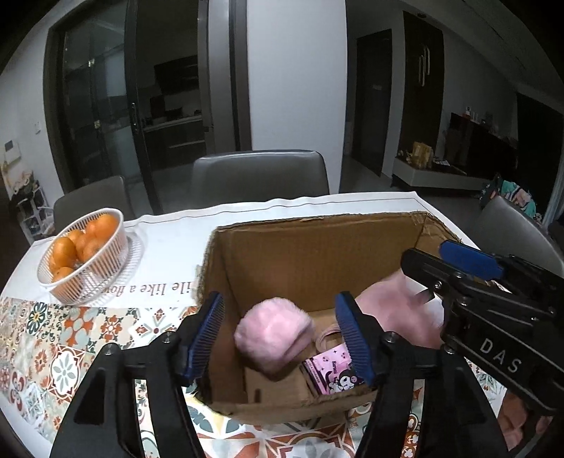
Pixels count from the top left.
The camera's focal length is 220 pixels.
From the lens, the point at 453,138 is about 177 centimetres away.
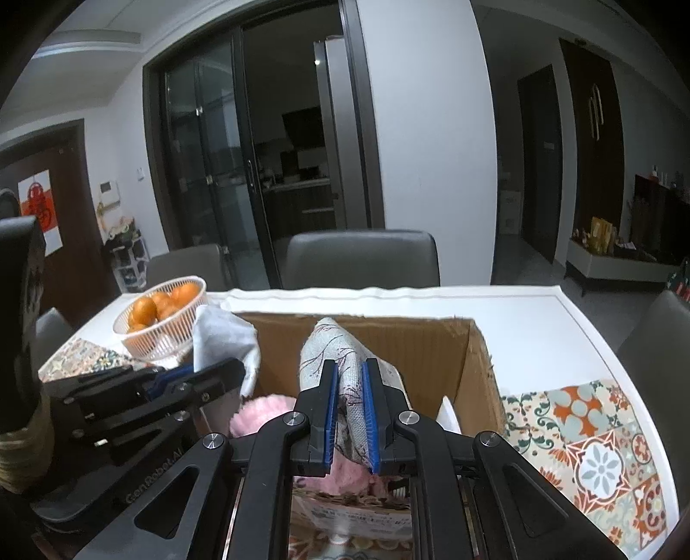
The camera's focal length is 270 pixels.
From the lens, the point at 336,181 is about 145 centimetres away.
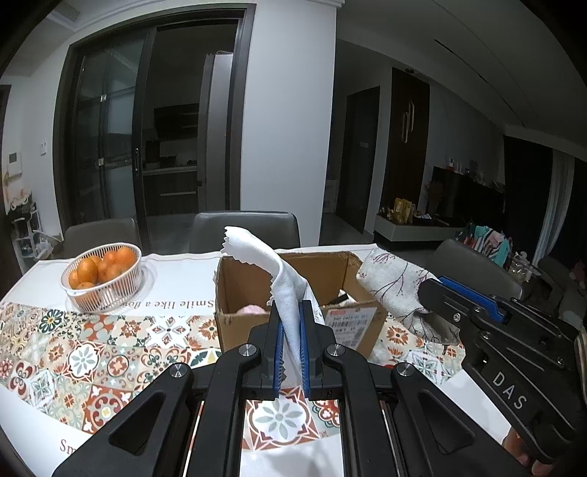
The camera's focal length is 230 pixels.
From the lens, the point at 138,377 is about 26 centimetres away.
